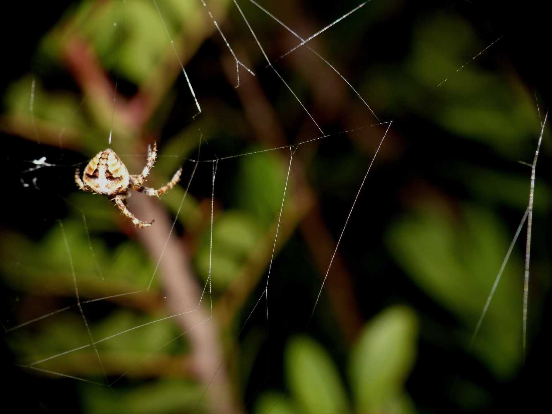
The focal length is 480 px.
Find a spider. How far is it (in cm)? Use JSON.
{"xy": [121, 180], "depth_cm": 9.9}
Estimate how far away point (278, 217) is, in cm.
8.6
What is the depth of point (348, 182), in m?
0.098
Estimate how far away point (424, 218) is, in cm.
9.0
